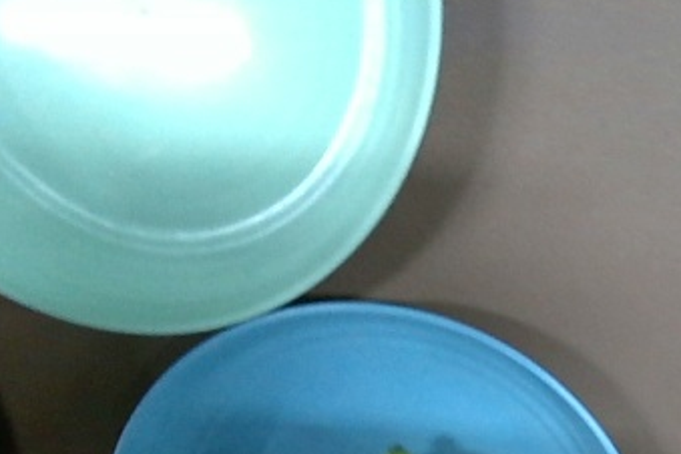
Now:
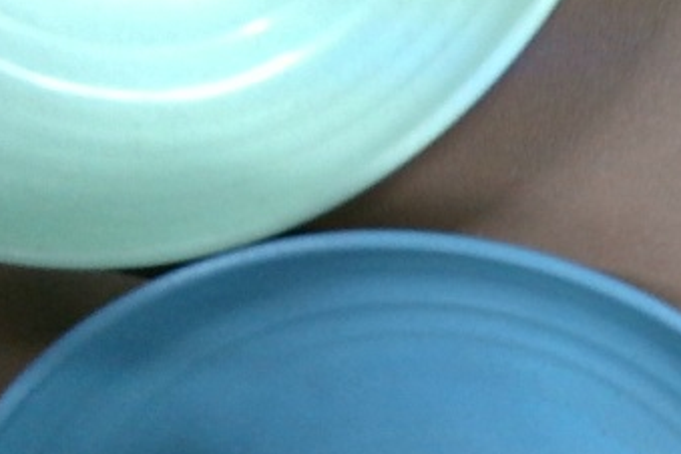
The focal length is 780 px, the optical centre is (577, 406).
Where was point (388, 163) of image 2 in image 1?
[337, 269]
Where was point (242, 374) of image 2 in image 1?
[269, 372]
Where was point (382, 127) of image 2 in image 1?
[333, 249]
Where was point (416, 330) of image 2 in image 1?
[362, 346]
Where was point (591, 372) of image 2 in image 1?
[458, 365]
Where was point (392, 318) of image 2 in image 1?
[348, 340]
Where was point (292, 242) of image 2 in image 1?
[291, 308]
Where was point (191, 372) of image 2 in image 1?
[242, 373]
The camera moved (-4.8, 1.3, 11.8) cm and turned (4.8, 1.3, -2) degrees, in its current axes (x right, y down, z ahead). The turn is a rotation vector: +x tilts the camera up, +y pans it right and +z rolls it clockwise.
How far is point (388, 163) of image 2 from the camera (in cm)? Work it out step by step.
In image 1: (337, 269)
Lens distortion: small
Corrected for the turn = (337, 269) rotated by (-4.8, -1.3, 2) degrees = (324, 326)
Shift in y = 326 − 163 = 163 px
Pixels from centre = 326 − 406 = -80 px
Depth = (focal length × move down − pixels from centre × move ahead) ÷ shift = (780 × 1.3 − (-80) × 11.8) ÷ 163 = (1014 − (-944)) ÷ 163 = 1958 ÷ 163 = 12.0 cm
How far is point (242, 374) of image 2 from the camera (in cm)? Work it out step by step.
In image 1: (269, 372)
Lens distortion: small
Corrected for the turn = (269, 372) rotated by (-4.8, -1.3, 2) degrees = (249, 426)
Shift in y = 426 − 374 = 52 px
Pixels from centre = 426 − 406 = 20 px
Depth = (focal length × move down − pixels from centre × move ahead) ÷ shift = (780 × 1.3 − 20 × 11.8) ÷ 52 = (1014 − 236) ÷ 52 = 778 ÷ 52 = 15.0 cm
